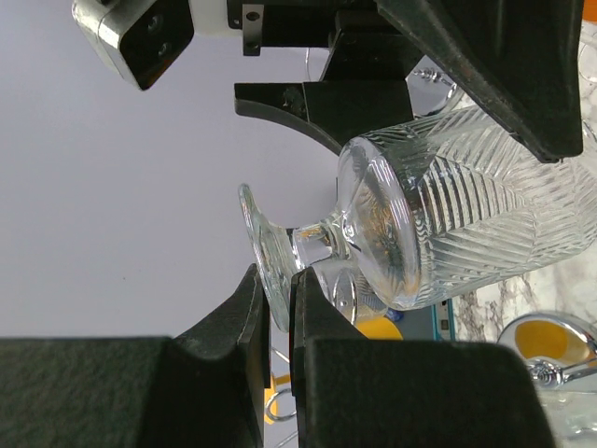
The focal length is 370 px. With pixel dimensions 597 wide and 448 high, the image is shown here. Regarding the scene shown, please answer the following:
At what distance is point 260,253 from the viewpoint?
0.12m

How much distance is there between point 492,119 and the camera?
0.387ft

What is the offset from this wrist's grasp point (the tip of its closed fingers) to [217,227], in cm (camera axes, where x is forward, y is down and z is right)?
(62.8, -2.2, -17.1)

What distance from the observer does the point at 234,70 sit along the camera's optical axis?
2.921ft

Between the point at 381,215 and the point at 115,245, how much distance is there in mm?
681

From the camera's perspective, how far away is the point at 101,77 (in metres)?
0.74

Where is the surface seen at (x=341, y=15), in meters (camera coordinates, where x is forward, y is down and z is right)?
(0.169, -0.099, 0.019)

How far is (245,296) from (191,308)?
65.4 centimetres

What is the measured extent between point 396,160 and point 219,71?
870mm

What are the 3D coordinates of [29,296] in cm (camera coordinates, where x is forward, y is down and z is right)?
(60.7, 11.4, -45.7)

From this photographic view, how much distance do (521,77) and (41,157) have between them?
0.78 meters

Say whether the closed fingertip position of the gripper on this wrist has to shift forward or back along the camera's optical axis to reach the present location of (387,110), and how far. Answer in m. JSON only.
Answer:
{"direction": "forward", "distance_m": 0.059}

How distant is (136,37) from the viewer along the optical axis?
0.486ft

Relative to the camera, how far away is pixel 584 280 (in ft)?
1.37

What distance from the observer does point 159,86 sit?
0.80 metres

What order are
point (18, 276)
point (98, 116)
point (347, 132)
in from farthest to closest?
point (98, 116)
point (18, 276)
point (347, 132)

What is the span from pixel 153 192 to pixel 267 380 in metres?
0.71

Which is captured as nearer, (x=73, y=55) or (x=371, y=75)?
(x=371, y=75)

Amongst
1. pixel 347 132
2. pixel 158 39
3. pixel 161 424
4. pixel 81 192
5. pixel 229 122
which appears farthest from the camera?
pixel 229 122

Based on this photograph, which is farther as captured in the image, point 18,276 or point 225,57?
point 225,57

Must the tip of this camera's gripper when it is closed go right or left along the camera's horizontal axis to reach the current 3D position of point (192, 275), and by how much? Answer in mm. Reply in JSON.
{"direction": "left", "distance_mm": 211}

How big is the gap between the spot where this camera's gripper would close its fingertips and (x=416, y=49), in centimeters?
13.4

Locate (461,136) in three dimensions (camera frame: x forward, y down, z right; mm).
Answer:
(115, -29, 51)

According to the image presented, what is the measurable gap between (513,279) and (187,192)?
0.61 metres

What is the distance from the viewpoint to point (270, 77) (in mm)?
931

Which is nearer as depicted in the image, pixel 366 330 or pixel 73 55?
pixel 366 330

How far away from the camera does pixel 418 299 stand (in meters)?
0.12
